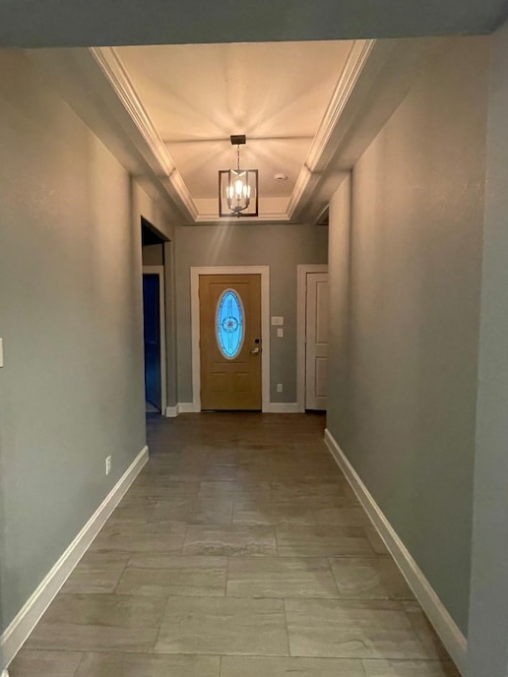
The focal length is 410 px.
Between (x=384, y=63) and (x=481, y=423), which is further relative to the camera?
(x=384, y=63)

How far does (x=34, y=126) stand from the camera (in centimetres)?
190

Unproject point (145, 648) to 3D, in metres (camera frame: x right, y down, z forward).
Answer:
(-0.46, 1.31, 1.73)

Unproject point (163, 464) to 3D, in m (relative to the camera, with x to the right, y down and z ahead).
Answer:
(-0.83, 1.17, 3.78)

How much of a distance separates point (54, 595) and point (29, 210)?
1.88m

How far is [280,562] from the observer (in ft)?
7.59

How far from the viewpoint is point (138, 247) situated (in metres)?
3.66

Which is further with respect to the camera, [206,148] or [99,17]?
[206,148]

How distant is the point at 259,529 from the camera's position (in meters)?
2.66

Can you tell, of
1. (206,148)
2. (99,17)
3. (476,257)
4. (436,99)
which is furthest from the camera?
(206,148)

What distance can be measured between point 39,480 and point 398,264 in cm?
216

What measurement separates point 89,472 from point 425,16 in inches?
106

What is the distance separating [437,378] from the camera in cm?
185

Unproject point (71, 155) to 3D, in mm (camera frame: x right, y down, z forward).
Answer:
(-1024, -1022, 2264)

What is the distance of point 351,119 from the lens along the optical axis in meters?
2.35

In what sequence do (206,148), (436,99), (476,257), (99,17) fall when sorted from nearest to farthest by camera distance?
(99,17) < (476,257) < (436,99) < (206,148)

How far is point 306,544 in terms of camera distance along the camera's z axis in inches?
98.0

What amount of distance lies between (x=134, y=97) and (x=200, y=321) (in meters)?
3.57

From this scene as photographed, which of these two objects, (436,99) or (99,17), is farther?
(436,99)

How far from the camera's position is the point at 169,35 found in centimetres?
128

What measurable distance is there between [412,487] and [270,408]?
11.9 ft

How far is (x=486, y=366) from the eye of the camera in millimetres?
1308

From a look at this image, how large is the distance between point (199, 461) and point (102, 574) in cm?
171
